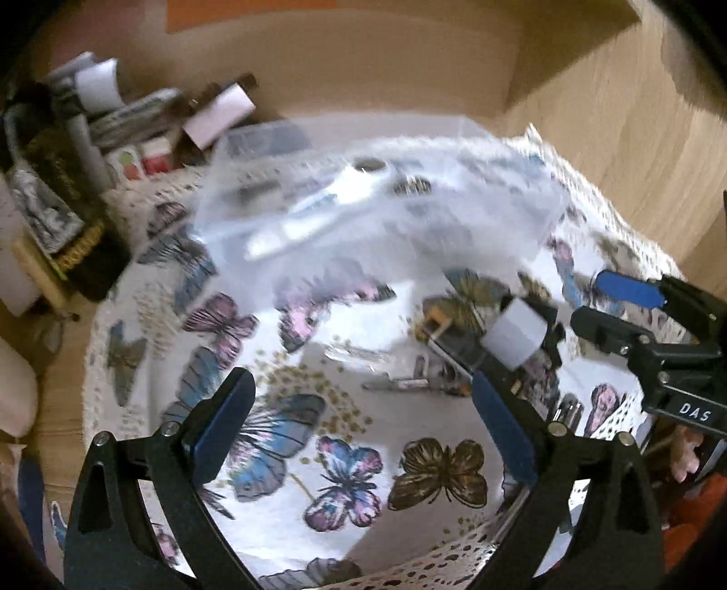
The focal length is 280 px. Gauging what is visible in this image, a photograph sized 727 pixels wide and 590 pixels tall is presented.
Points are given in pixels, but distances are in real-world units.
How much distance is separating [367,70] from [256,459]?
425 millimetres

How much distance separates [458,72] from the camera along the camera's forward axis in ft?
1.042

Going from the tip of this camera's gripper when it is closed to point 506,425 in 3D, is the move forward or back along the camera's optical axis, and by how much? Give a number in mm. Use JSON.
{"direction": "back", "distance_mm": 57}

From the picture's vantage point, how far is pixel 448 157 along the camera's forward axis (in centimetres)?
31.1

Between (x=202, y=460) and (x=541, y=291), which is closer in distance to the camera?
(x=202, y=460)

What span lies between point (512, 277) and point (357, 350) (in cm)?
14.3

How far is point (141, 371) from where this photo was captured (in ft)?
0.447

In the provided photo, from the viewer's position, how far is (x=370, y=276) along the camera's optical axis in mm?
181

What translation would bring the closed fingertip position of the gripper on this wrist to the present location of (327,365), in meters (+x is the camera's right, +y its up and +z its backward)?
(-0.021, -0.007, -0.027)

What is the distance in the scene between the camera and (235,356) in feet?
0.503

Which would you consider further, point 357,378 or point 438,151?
point 438,151

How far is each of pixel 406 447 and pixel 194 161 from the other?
1.005ft

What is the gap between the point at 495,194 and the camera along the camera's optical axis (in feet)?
0.490

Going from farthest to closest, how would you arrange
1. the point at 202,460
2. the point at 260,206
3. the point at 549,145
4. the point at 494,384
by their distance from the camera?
1. the point at 549,145
2. the point at 260,206
3. the point at 494,384
4. the point at 202,460

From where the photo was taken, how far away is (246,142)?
0.220m

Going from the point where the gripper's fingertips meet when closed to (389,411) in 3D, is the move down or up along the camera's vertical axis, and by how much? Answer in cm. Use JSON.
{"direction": "down", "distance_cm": 3.0}

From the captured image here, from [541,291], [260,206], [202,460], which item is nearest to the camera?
[202,460]

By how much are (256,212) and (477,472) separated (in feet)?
0.871

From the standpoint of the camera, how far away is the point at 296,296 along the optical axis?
0.567 feet

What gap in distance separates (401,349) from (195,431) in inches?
4.96

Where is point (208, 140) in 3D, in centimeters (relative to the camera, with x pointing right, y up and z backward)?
(-15.7, 15.5, -22.0)

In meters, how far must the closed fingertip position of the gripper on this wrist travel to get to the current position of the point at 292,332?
0.057

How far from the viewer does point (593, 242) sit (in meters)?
0.240

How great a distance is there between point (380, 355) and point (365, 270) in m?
0.053

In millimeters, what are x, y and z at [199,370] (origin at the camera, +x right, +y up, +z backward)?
(-100, -47, -144)

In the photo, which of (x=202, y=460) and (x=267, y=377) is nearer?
(x=202, y=460)

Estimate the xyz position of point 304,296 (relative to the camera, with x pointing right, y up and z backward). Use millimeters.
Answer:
(-38, -2, -175)
